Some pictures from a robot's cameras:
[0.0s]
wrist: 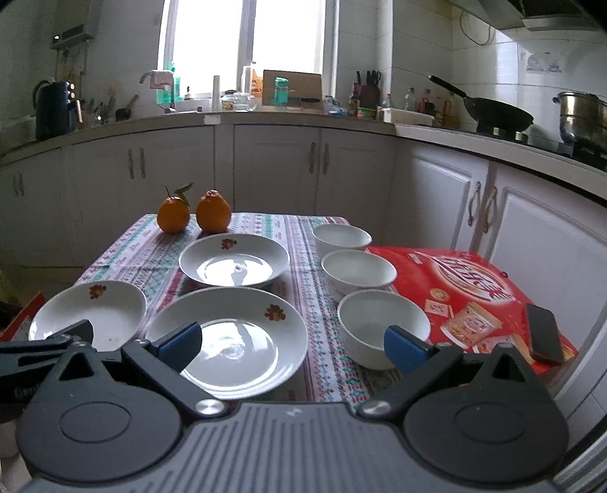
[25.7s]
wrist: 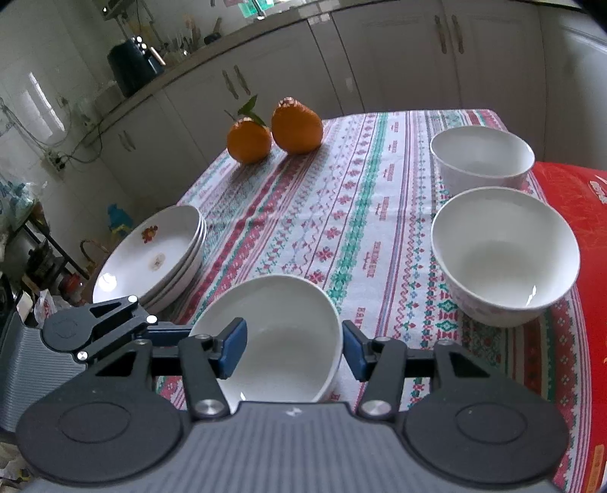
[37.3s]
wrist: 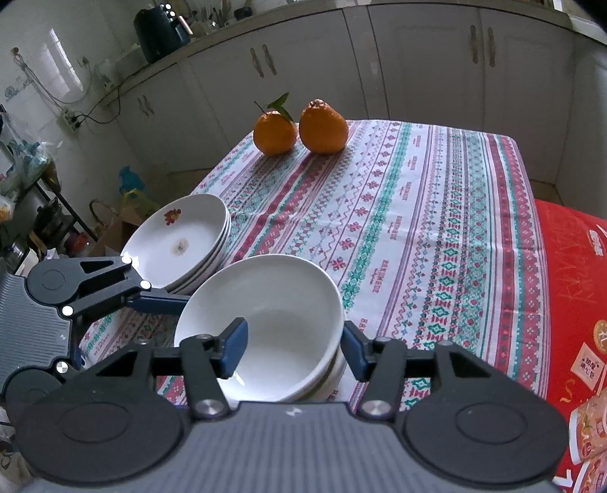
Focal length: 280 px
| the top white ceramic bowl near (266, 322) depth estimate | 19.3 cm. |
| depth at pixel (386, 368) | 7.7 cm. |
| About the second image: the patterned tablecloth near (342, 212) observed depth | 30.4 cm. |
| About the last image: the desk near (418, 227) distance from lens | 30.4 cm. |
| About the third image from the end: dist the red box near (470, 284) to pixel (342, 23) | 172.6 cm. |
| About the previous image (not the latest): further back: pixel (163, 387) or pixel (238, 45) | Pixel (238, 45). |
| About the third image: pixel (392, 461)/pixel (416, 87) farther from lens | Pixel (416, 87). |
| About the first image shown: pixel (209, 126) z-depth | 107.9 cm. |
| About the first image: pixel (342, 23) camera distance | 128.7 cm. |
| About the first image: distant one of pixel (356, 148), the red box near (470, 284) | Pixel (356, 148). |
